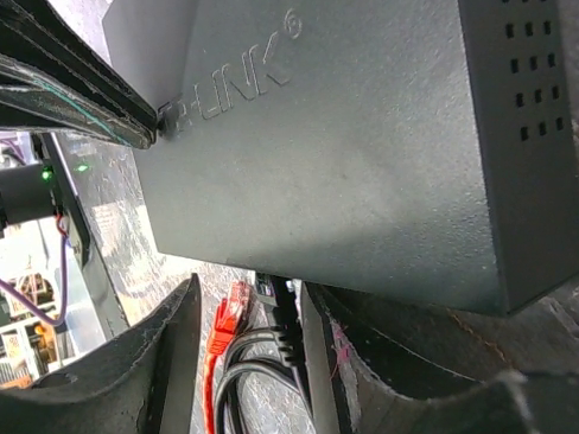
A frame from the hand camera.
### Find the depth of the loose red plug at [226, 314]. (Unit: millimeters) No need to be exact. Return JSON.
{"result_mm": 194}

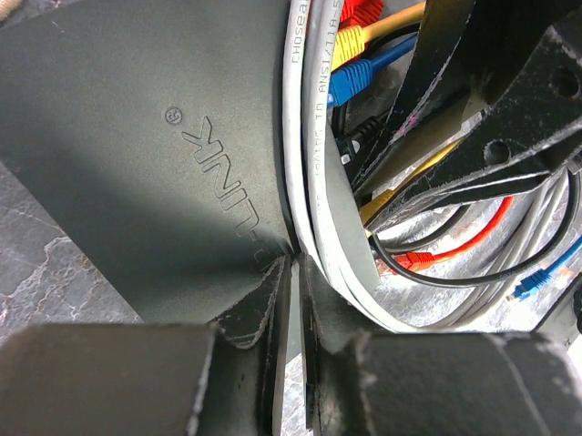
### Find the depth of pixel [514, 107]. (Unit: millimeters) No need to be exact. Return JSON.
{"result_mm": 99}

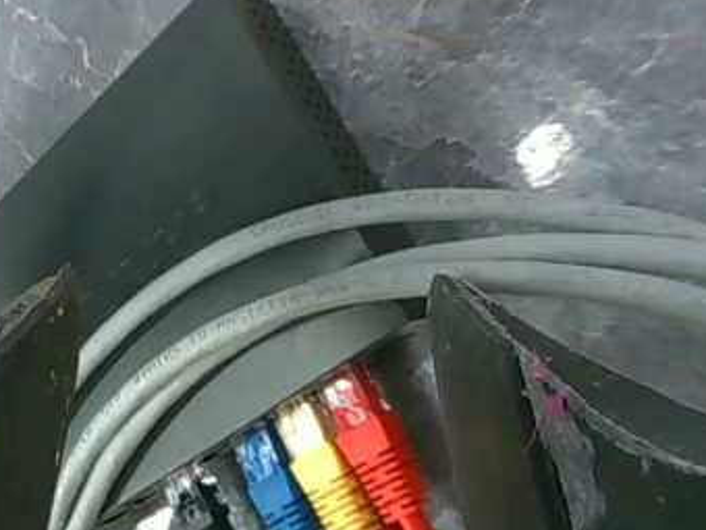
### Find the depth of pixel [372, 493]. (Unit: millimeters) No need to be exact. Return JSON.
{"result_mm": 189}

